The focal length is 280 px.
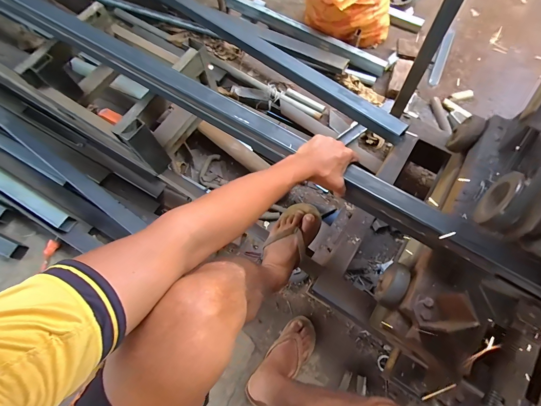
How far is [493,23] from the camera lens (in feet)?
4.138

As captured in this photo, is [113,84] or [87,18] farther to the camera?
[113,84]

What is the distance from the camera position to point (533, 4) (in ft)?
4.226

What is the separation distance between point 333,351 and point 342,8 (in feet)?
3.684

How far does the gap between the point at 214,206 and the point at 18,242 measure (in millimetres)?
969

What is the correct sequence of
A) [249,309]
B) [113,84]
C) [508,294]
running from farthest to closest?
[113,84] > [508,294] > [249,309]

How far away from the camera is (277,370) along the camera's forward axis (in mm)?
732

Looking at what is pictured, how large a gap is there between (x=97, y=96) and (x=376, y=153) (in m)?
1.017

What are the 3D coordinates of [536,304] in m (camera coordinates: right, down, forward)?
(0.443, 0.169, 0.470)

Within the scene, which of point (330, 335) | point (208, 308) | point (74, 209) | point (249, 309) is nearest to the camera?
point (208, 308)

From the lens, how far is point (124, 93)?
109.1cm

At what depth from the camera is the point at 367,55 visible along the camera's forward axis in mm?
1167

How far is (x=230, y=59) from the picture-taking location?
1.277m

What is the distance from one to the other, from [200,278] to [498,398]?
1.651ft

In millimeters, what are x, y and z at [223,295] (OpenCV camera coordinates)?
(-48, 96, 294)

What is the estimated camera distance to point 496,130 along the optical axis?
640mm

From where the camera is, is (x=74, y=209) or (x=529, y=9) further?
(x=529, y=9)

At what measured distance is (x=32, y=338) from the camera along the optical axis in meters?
0.202

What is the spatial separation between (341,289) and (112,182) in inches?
34.54

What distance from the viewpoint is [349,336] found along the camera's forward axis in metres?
0.856

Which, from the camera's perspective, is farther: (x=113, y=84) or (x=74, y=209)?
(x=74, y=209)

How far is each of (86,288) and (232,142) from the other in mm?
854

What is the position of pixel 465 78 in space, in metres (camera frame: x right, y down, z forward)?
(0.815, -0.521, 1.184)
